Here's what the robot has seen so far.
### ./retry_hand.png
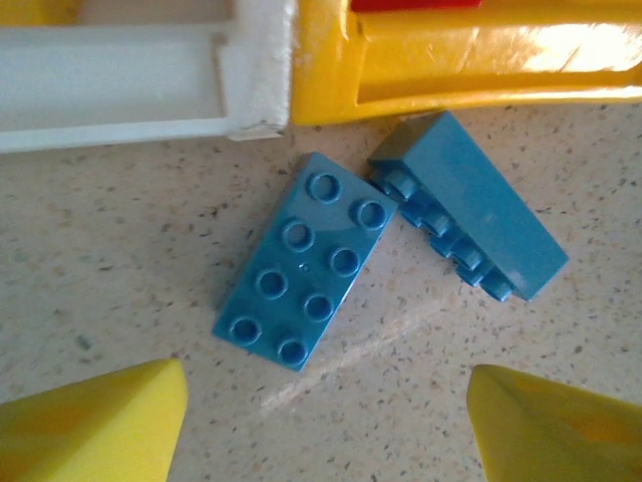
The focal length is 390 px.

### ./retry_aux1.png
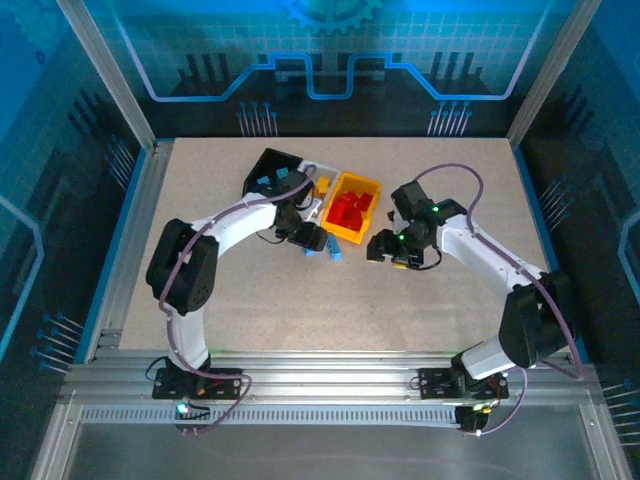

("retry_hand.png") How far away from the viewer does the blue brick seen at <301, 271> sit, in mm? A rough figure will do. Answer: 118 millimetres
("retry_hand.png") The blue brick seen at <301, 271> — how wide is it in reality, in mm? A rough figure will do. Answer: 31 millimetres
